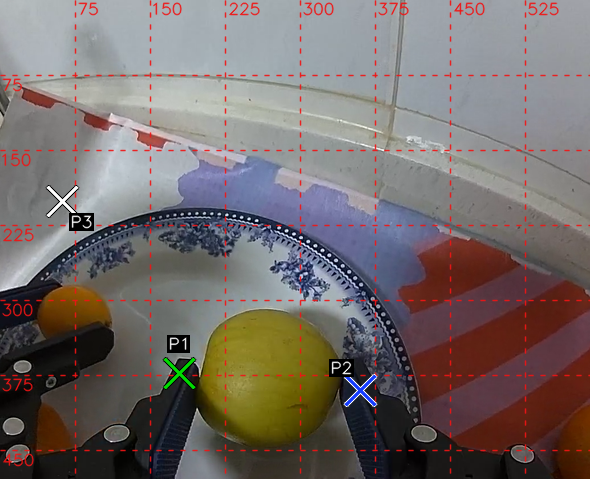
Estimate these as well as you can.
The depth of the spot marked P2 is 9 centimetres.
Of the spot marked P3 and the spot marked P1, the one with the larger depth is the spot marked P3.
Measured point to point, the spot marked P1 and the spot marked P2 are 5 centimetres apart.
